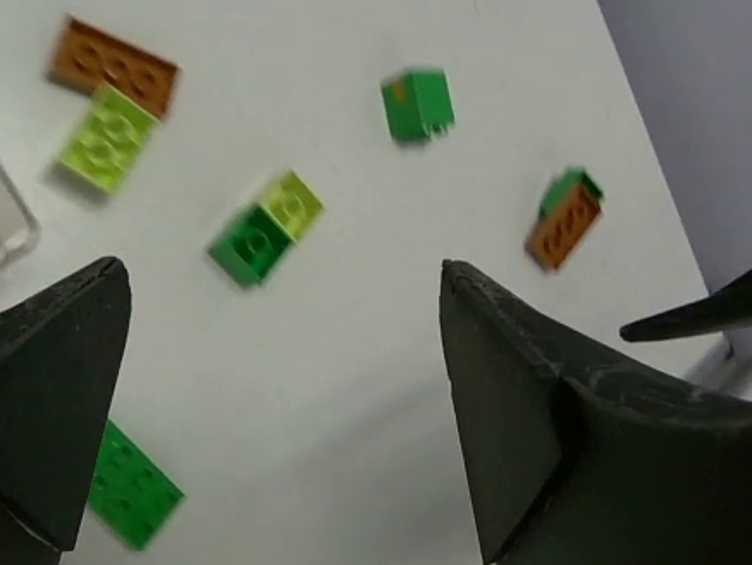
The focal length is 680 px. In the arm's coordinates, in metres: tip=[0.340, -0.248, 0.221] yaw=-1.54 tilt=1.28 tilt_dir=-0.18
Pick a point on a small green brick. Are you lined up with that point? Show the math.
Small green brick: at (133, 495)
Where the gripper would land, going straight down: (38, 353)
Gap right in the picture ≈ 0.048 m
Gap up in the picture ≈ -0.063 m
Picture right, in the arm's axes = (cos(yaw), sin(yaw)) = (cos(-1.54), sin(-1.54)) = (0.031, -1.000)
Picture up, in the arm's axes = (-sin(yaw), cos(yaw)) = (1.000, 0.031)
Move = gap right · picture right + gap up · picture up = 0.048 · (0.031, -1.000) + (-0.063) · (1.000, 0.031) = (-0.062, -0.050) m
Goal = tip + move = (0.340, -0.248) + (-0.062, -0.050) = (0.278, -0.298) m
Length of the move = √((-0.062)² + (-0.050)²) = 0.080 m
Lined up (within 0.02 m)? 0.080 ≥ 0.02, so no
